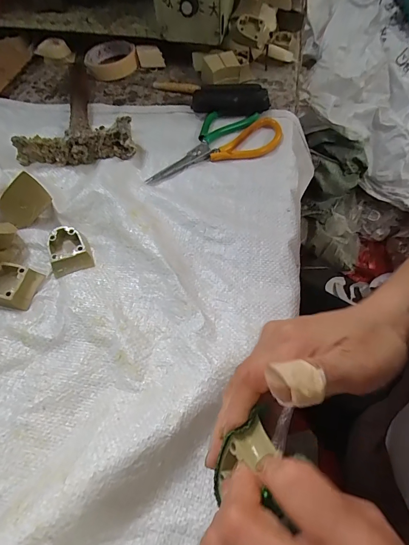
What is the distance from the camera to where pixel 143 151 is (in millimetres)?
444

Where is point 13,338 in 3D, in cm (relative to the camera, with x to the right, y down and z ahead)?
(-17.1, 5.9, 30.2)

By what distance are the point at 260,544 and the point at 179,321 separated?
0.187 metres

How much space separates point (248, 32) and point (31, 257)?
0.459 meters

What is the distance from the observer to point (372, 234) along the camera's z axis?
1.082 meters

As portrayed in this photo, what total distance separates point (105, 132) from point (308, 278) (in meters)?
0.921

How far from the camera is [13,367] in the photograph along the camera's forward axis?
289mm

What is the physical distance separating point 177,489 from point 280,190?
316mm

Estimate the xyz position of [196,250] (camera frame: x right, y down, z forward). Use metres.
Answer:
(-0.008, -0.023, 0.355)

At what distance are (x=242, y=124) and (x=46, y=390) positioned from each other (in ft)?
1.304

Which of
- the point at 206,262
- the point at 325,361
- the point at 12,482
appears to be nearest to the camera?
the point at 325,361

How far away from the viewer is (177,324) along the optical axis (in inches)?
11.87

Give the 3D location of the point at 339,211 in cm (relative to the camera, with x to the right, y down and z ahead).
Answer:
(40.0, -18.3, 100.4)

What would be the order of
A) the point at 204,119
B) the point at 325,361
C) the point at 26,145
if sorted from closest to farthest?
the point at 325,361, the point at 26,145, the point at 204,119

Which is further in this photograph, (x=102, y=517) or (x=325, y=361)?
(x=102, y=517)

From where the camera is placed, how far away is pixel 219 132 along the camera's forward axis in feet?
1.479

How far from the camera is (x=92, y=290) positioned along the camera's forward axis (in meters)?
0.326

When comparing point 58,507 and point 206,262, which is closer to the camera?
point 58,507

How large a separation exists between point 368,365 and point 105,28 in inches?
24.69

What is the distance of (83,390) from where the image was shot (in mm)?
278

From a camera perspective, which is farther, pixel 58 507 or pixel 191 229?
pixel 191 229

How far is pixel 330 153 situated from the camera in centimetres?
87.3

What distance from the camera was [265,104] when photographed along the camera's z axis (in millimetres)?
476
